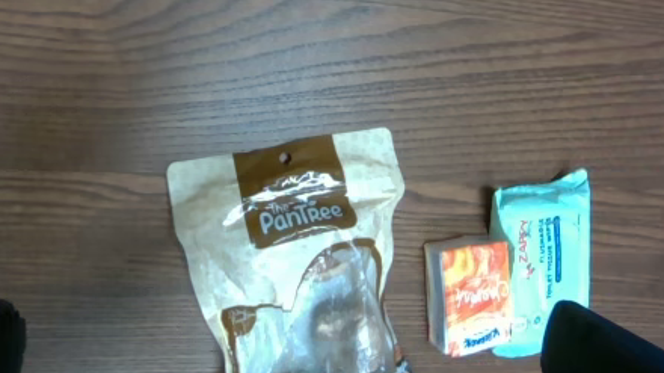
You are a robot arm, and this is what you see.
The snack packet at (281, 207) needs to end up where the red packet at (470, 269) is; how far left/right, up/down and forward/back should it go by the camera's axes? Right 12.9 cm, down 4.5 cm and forward 2.5 cm
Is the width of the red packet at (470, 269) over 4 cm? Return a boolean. True
